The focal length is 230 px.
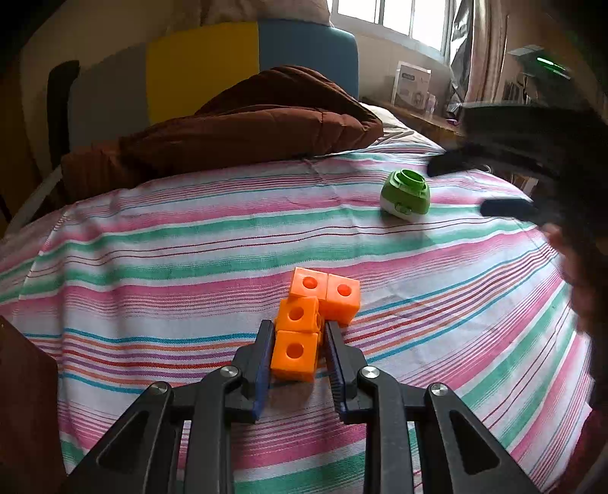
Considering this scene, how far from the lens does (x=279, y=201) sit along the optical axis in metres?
0.212

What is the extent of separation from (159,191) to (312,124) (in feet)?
0.641

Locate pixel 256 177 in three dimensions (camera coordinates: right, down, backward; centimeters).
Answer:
(-4.7, -9.7, -24.3)

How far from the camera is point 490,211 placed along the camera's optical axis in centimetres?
16.0

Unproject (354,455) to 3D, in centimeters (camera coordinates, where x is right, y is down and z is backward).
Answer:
(2.6, 8.8, -8.0)

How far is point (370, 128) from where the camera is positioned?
0.257 m

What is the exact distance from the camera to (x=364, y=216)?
0.208 meters

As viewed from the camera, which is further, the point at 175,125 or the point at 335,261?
the point at 175,125

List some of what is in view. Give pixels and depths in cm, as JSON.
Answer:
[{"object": "crumpled rust-brown quilted blanket", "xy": [236, 122], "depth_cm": 23.1}]

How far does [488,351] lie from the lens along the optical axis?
118mm

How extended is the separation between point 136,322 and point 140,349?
1.9 centimetres

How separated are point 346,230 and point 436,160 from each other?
0.094m

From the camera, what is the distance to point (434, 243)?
0.635 feet

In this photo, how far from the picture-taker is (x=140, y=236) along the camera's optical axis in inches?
6.46

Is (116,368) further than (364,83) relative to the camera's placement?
No

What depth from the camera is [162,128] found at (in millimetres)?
242

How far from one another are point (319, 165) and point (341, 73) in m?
0.682

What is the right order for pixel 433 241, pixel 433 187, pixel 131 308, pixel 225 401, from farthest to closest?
pixel 433 187 > pixel 433 241 > pixel 131 308 > pixel 225 401
